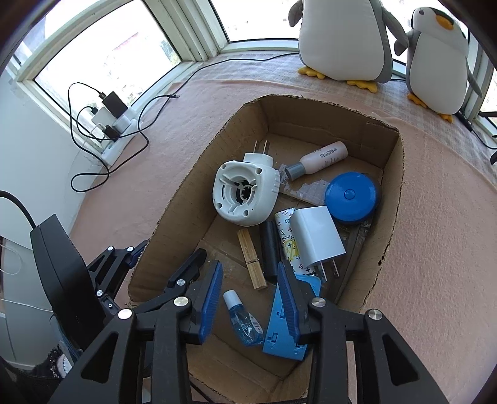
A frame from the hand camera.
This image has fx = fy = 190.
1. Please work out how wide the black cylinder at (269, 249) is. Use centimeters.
1.7 centimeters
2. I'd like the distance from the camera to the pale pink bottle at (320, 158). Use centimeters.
17.6 centimeters
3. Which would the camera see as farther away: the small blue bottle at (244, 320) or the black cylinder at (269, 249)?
the black cylinder
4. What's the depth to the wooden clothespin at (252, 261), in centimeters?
16.8 centimeters
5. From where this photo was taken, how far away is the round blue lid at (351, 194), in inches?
6.0 inches
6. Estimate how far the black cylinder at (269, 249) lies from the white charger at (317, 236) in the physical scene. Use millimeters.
45 millimeters
